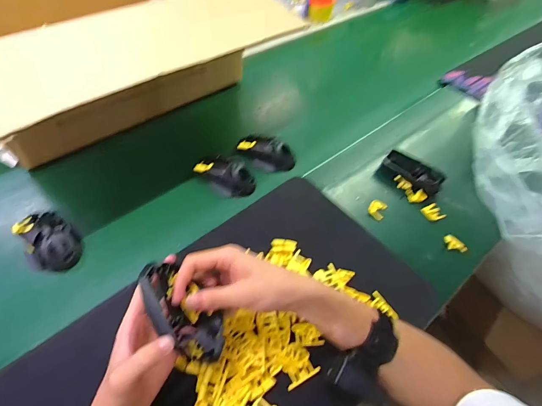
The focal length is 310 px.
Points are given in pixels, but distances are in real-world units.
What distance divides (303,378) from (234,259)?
0.594ft

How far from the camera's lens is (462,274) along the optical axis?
0.536 meters

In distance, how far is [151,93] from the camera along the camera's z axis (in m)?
0.630

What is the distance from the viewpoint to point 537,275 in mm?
636

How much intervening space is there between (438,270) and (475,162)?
243 mm

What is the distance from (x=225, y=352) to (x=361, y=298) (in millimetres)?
207

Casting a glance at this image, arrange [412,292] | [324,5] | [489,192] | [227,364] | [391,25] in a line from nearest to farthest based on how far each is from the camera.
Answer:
[227,364] < [412,292] < [489,192] < [324,5] < [391,25]

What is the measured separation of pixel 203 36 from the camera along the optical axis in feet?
2.107

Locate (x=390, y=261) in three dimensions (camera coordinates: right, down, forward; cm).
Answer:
(20.0, 10.1, 55.1)

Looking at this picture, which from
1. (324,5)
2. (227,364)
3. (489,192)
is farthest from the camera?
(324,5)

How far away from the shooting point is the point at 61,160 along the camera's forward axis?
23.76 inches

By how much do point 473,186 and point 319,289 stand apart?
431mm

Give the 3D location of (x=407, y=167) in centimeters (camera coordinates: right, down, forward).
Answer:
(25.5, -6.6, 61.8)

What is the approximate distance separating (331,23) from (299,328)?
984 mm

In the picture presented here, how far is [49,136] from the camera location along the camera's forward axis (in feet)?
1.750

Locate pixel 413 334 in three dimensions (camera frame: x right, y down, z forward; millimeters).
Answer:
(167, 156, 385)

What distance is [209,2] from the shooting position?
23.75 inches

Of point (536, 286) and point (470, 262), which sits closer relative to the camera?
point (470, 262)

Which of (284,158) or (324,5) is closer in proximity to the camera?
(284,158)

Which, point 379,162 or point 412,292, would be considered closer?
point 412,292

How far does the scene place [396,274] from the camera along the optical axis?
1.819 ft

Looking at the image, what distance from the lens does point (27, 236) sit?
42.9 cm

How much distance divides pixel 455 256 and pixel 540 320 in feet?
1.539
